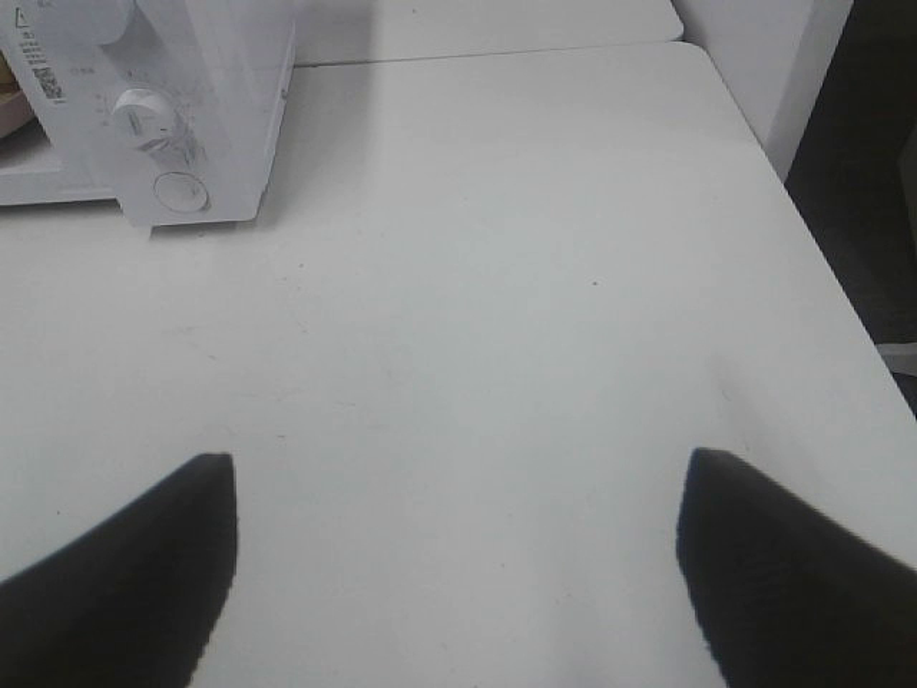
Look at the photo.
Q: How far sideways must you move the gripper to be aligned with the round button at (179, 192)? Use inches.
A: Left: 7.4 in.
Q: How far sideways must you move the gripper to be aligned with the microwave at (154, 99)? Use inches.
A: Left: 7.0 in.
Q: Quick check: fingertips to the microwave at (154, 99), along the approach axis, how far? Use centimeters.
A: 36.3 cm.
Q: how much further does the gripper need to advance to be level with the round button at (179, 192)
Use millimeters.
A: 406 mm.
